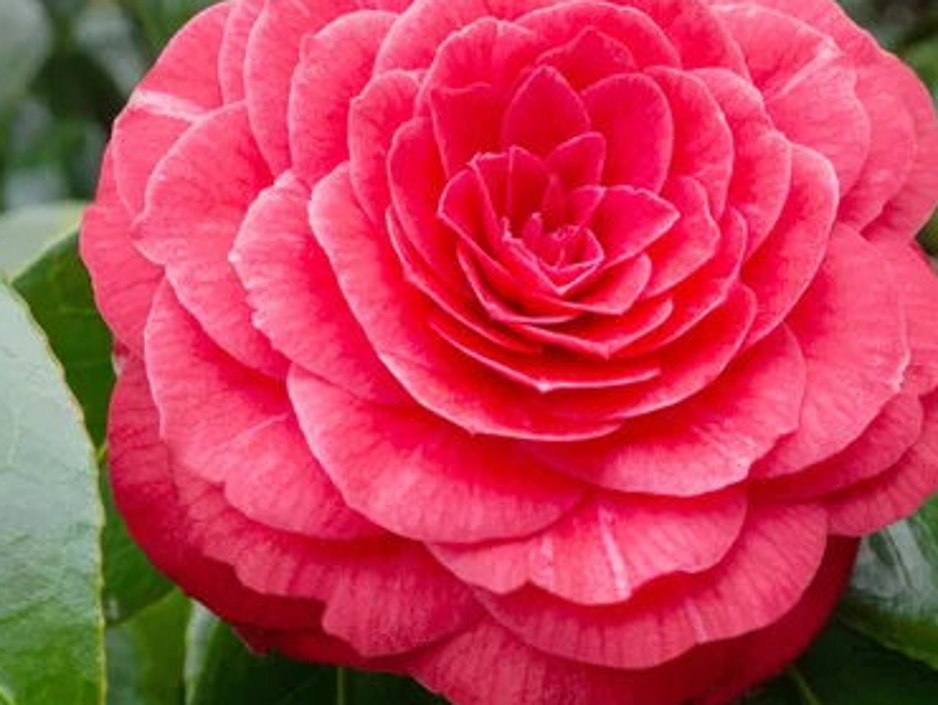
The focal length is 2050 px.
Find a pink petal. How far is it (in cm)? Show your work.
Position in the image: (680, 599)
Opposite edges: (528, 642), (825, 549)
Size in pixels = √((825 − 528)² + (642 − 549)²) = 311 px
Physical size ≈ 3.0 cm
Depth = focal length × physical size / size in pixels = 2050 × 3.0 / 311 = 19.8 cm
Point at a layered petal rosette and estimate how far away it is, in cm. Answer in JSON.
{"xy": [523, 310], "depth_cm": 21.7}
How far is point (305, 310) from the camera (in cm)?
20.3
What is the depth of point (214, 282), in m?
0.203
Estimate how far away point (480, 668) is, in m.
0.203
